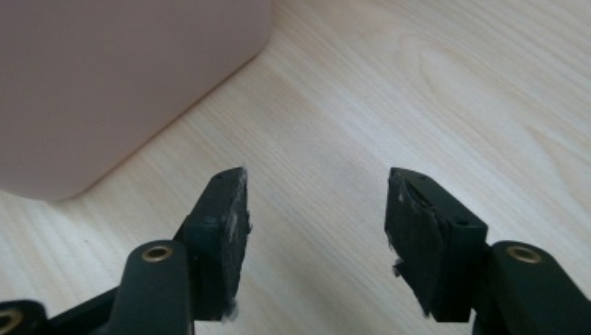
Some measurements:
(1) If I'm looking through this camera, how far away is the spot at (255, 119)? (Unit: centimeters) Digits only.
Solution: 17.4
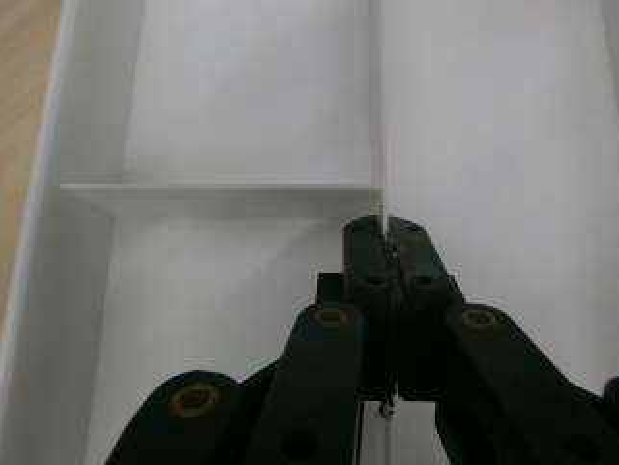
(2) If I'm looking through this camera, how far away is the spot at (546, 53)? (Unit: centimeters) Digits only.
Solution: 14.4
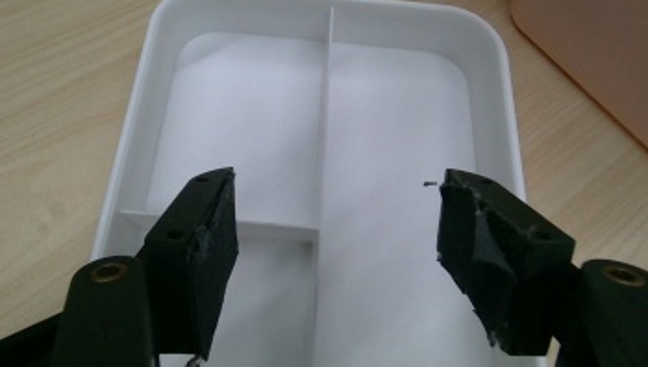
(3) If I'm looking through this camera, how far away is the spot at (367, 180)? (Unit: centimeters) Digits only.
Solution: 18.7
